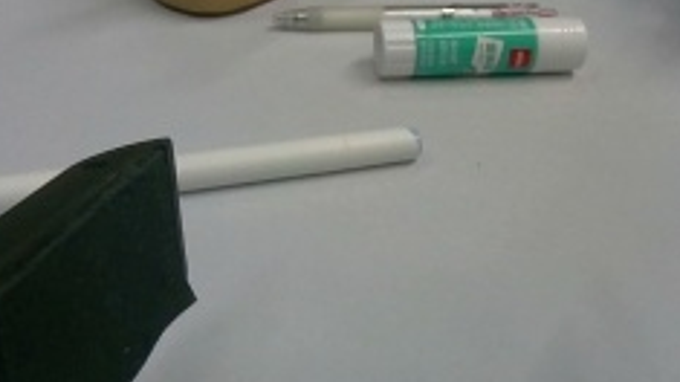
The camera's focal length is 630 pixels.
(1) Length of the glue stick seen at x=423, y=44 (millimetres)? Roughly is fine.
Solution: 98 millimeters
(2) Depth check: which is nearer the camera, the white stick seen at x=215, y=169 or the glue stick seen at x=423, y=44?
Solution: the white stick
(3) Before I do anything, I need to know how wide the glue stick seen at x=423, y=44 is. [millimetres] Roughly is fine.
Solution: 24 millimeters
